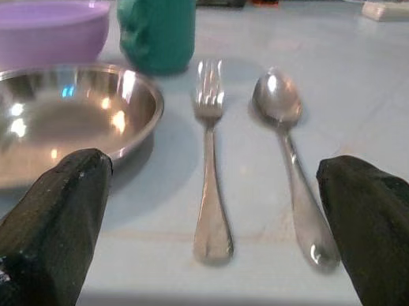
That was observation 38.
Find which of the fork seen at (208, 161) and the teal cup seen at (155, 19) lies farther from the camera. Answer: The teal cup.
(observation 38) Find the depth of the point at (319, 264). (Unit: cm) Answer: 15.4 centimeters.
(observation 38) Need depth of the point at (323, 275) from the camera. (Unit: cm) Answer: 15.0 centimeters.
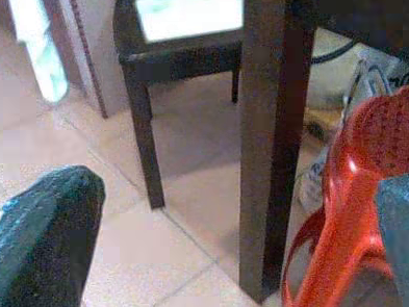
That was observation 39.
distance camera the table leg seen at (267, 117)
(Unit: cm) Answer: 53.3 centimeters.
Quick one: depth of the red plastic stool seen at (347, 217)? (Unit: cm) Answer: 49.9 centimeters.
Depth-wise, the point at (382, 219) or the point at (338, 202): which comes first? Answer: The point at (382, 219).
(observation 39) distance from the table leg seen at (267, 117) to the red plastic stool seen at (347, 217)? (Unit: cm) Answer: 15.5 centimeters.
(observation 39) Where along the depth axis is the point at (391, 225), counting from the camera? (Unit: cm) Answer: 9.4 centimeters.
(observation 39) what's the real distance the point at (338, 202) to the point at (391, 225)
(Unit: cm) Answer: 43.4 centimeters.
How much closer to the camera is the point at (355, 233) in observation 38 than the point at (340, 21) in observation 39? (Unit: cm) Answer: 31.0 centimeters.
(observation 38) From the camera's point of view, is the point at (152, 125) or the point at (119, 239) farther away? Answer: The point at (152, 125).
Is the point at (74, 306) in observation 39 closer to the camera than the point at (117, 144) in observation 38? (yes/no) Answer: Yes.
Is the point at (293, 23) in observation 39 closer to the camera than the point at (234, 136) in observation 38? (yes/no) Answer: No.
